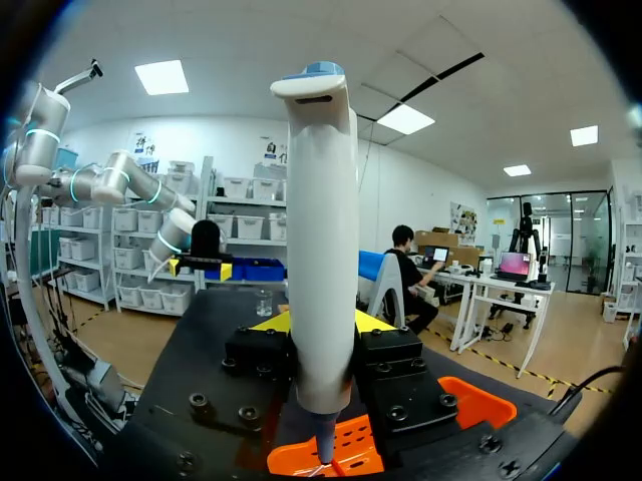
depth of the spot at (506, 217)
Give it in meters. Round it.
4.1
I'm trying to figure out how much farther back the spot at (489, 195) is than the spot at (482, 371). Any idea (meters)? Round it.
3.6
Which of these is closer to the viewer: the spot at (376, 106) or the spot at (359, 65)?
spot at (359, 65)
